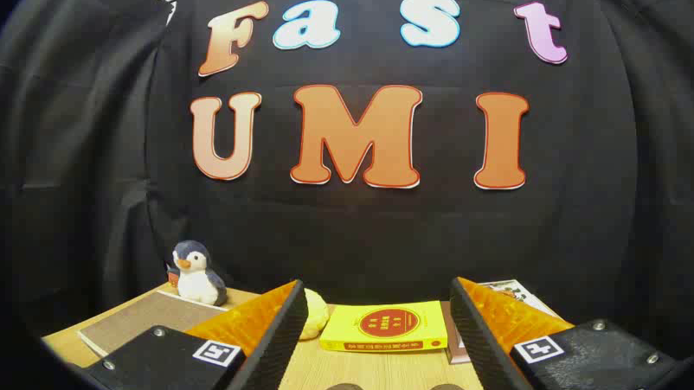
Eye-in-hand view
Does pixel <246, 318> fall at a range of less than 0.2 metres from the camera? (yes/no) yes
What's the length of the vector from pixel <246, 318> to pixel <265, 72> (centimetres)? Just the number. 89.0
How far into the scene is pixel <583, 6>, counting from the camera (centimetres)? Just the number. 49.8
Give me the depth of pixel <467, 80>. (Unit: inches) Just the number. 26.6
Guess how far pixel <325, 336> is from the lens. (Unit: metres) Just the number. 0.517
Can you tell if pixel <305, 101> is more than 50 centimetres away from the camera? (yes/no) yes
